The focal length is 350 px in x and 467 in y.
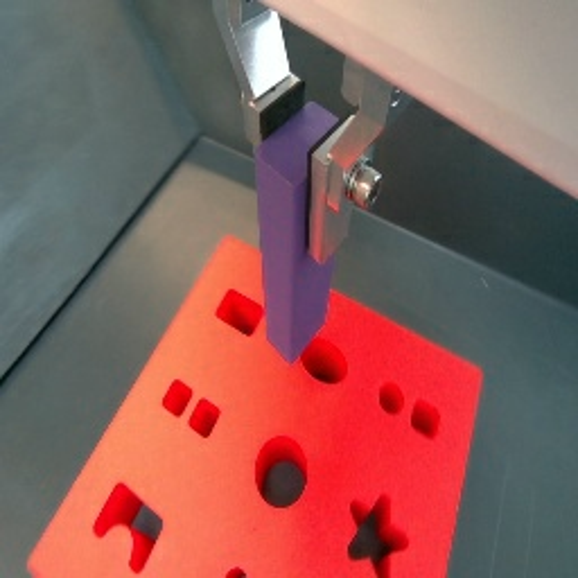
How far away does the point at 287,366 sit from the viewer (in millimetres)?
266

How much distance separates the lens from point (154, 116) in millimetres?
427

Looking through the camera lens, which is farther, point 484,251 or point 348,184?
point 484,251

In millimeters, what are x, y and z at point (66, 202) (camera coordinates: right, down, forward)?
(-225, -68, 363)

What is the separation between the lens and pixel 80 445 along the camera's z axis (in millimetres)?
295

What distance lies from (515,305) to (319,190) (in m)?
0.305

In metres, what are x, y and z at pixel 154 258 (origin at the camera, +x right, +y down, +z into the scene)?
(-0.138, -0.024, 0.379)

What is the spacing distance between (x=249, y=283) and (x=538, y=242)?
0.267 meters

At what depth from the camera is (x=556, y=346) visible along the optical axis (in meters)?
0.318

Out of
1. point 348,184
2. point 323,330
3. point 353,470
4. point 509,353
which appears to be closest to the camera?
point 348,184

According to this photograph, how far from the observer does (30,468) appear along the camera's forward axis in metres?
0.288

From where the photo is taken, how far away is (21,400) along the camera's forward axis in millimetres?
314

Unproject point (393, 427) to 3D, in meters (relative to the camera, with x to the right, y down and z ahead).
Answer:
(0.077, 0.072, 0.243)

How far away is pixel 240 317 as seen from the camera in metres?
0.316

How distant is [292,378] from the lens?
0.262 meters

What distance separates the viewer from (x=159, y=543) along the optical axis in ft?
0.715

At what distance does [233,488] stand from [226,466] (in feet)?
0.040

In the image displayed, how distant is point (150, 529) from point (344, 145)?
25.9 cm

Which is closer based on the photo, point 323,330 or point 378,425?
point 378,425

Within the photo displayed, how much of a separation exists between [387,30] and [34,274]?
380mm

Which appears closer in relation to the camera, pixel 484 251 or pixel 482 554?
pixel 482 554

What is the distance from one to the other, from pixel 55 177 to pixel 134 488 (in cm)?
26.3

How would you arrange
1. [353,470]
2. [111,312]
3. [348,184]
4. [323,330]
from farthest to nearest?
1. [111,312]
2. [323,330]
3. [353,470]
4. [348,184]
